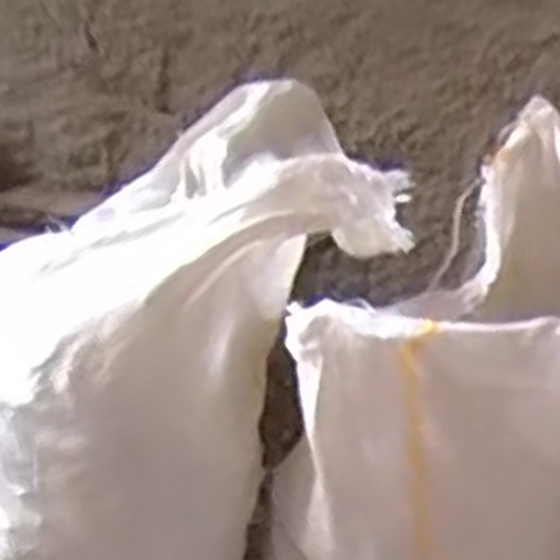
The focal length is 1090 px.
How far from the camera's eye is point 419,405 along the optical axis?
2.318ft

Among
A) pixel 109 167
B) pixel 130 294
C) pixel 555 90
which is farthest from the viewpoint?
pixel 109 167

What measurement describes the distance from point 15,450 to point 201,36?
603 mm

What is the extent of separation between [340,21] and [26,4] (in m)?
0.363

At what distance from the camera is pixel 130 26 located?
1.228 meters

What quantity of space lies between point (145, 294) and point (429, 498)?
239mm

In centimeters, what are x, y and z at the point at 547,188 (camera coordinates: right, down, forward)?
(21.1, -7.2, 88.0)

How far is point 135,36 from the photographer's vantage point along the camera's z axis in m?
1.234

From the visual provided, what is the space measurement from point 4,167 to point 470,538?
2.696ft

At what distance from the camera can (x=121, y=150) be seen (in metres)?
1.324

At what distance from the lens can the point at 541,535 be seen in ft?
2.641

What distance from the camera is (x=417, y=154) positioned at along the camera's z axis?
1.210m

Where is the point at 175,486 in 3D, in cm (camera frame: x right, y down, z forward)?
(-7.6, 15.2, 79.0)

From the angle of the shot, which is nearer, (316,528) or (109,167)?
(316,528)

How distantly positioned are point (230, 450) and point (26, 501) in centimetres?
15.5

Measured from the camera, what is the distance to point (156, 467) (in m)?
0.776

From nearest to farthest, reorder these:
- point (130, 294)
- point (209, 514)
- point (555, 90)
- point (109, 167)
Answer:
point (130, 294) < point (209, 514) < point (555, 90) < point (109, 167)

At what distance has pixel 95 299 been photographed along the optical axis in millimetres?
747

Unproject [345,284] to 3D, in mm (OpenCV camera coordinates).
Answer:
(78, 6, 1311)

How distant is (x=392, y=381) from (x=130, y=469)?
20.6 centimetres

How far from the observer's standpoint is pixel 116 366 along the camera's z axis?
2.421ft

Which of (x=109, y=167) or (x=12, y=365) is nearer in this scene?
(x=12, y=365)

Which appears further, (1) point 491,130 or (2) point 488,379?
(1) point 491,130
